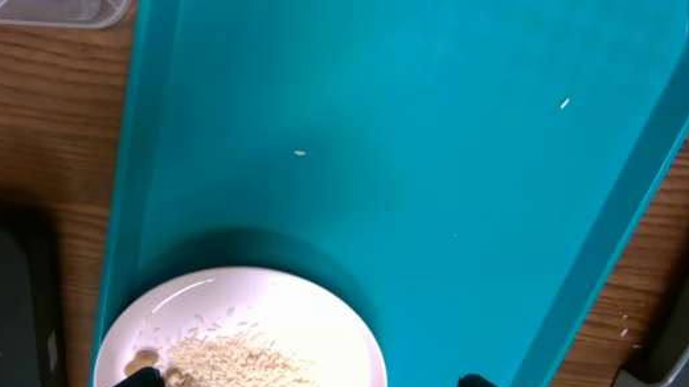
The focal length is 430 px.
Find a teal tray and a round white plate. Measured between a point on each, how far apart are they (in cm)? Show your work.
Teal tray: pixel (486, 118), depth ≈ 24.4 cm
Round white plate: pixel (236, 297), depth ≈ 26.4 cm
Difference across the image ≈ 17.9 cm
Depth difference = 26.4 − 24.4 = 2.0 cm
Total distance = √(difference across the image² + depth difference²) = √(17.9² + 2.0²) = 18.0 cm
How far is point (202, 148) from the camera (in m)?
0.239
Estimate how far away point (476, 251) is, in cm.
27.3
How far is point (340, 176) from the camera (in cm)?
25.0
